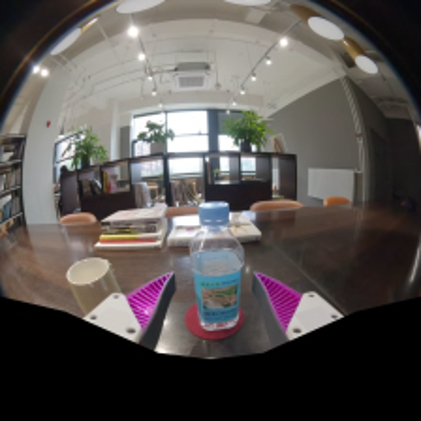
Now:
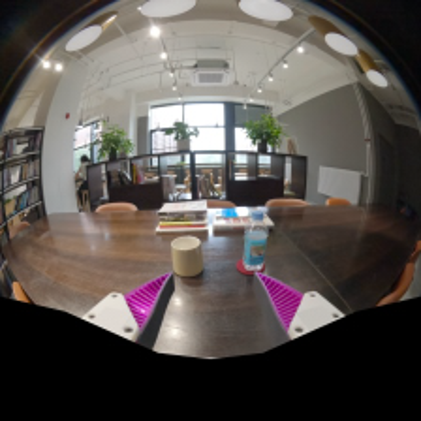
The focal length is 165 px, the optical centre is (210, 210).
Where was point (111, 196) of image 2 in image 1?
[83, 207]
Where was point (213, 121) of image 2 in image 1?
[196, 129]
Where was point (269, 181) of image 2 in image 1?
[255, 184]
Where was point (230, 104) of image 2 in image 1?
[213, 111]
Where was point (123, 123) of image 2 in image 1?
[104, 132]
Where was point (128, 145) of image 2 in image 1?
[102, 153]
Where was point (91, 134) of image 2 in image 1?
[73, 145]
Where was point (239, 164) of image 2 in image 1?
[223, 172]
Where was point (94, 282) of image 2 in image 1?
out of view
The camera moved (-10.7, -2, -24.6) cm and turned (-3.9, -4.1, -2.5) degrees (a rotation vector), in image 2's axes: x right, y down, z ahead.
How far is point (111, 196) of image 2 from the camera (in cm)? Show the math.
Same point in image 1: (83, 207)
Lens distortion: too large to triangulate
Depth ≈ 183.2 cm
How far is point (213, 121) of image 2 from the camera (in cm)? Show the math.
Same point in image 1: (196, 129)
Lens distortion: too large to triangulate
Depth ≈ 592.0 cm
